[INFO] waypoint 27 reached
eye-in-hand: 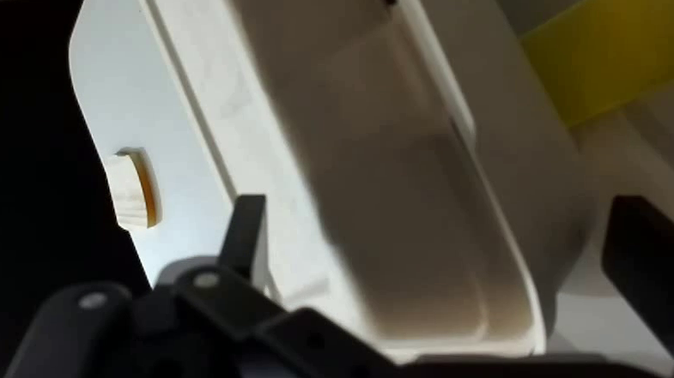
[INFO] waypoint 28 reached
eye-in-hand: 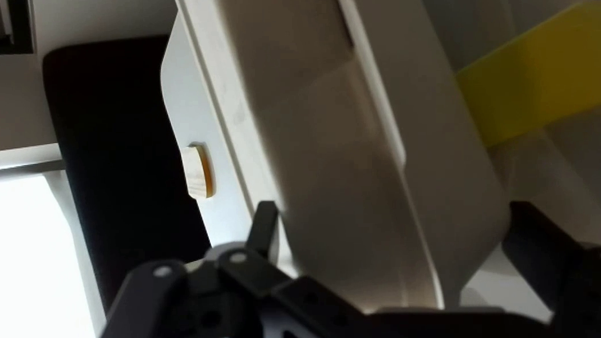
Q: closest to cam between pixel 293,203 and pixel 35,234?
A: pixel 293,203
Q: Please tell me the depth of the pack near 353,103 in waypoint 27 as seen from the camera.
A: 6.1 in
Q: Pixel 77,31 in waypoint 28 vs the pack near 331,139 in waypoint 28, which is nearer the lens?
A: the pack near 331,139 in waypoint 28
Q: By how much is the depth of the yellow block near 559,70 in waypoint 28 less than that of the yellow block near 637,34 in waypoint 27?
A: 1.4 in
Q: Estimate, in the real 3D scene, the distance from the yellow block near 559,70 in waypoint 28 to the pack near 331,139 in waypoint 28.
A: 2.9 in
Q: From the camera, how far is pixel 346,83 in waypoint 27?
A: 6.1 in
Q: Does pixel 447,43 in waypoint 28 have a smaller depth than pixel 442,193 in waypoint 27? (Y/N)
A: N
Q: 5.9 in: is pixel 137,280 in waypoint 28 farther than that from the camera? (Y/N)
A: N
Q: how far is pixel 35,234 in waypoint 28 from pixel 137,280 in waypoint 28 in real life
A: 50.2 in
